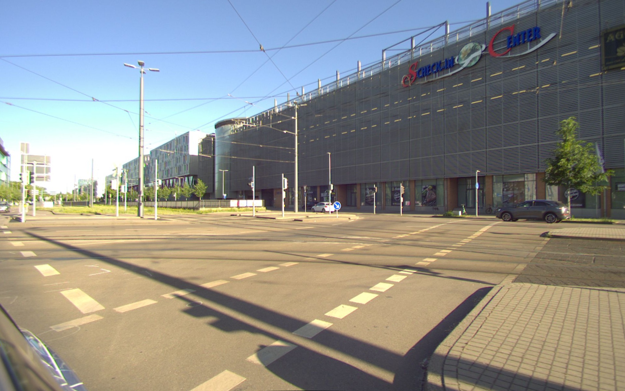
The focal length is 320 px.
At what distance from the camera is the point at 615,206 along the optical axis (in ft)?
101

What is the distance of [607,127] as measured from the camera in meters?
30.9

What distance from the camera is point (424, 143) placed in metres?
46.3

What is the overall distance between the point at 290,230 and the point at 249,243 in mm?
5074

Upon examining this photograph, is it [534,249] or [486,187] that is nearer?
[534,249]

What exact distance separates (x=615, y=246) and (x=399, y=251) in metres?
7.03

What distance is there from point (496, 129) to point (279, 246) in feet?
125

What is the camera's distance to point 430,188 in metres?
45.8

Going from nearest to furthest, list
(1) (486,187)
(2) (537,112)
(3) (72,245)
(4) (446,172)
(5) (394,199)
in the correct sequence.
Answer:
1. (3) (72,245)
2. (2) (537,112)
3. (1) (486,187)
4. (4) (446,172)
5. (5) (394,199)

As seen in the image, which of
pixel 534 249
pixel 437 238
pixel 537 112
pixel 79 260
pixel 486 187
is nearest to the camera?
pixel 79 260

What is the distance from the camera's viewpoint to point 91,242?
11.7m

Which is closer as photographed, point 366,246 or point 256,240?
point 366,246

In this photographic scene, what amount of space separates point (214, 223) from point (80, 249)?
11689mm

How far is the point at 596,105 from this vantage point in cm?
3178

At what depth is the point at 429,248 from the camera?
33.0ft

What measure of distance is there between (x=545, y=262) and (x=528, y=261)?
0.37m

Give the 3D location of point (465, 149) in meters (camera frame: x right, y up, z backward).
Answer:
(20.24, 5.66, -41.62)

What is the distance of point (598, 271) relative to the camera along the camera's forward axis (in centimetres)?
656

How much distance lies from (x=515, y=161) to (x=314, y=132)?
36.3 metres

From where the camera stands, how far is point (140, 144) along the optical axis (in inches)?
1072

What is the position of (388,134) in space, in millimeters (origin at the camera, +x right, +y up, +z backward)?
(12689, 9227, -51175)

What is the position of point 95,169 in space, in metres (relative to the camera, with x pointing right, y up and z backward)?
(-40.59, 4.55, -62.10)
